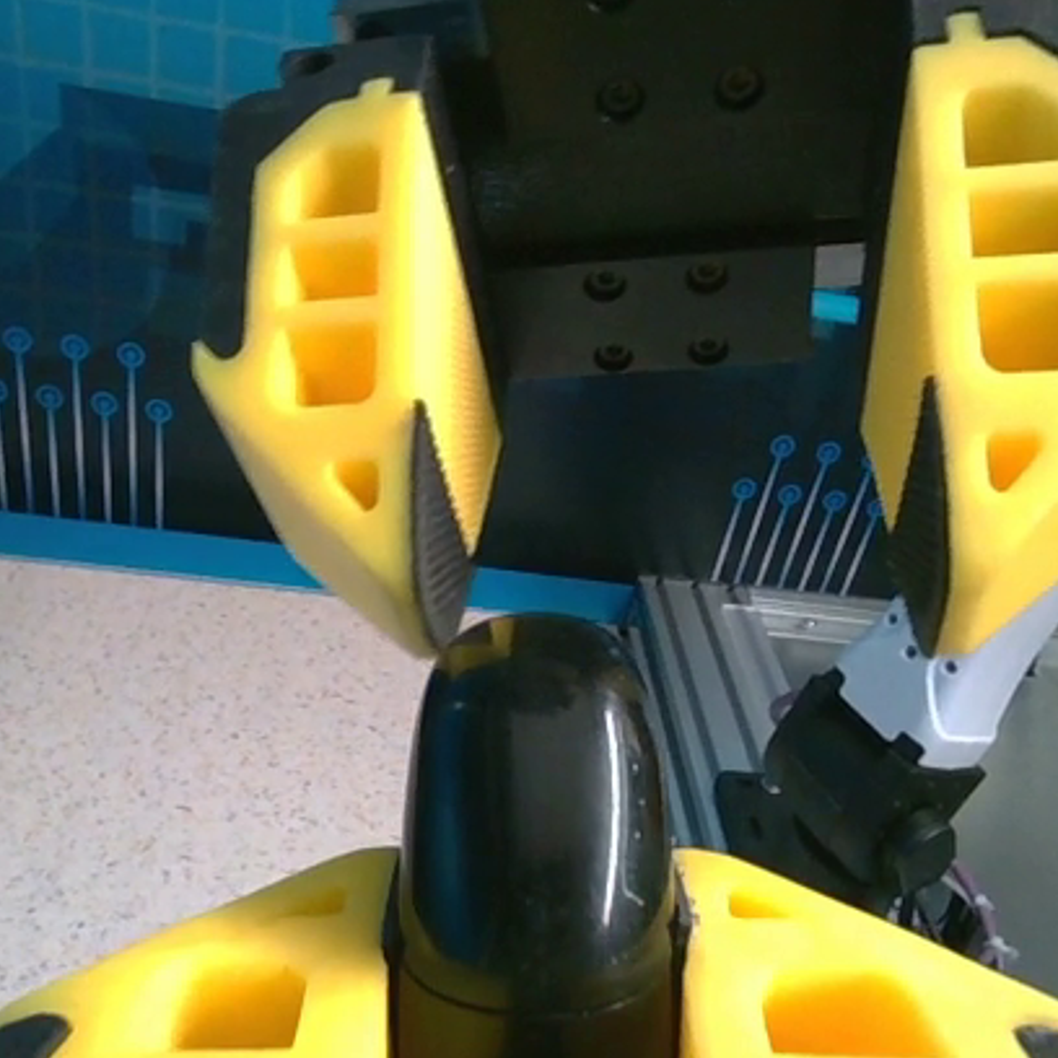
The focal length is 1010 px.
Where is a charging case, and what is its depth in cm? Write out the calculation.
Position in the image: (530, 831)
Edge pixels: (392, 890), (675, 890)
Apparent size = 675 - 392 = 283 px
Actual size ~ 2.0 cm
Distance = focal length * actual size / apparent size = 1010 * 2.0 / 283 = 7.1 cm
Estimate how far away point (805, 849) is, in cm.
49.6
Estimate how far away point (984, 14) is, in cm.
10.8
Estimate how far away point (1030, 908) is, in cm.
57.7
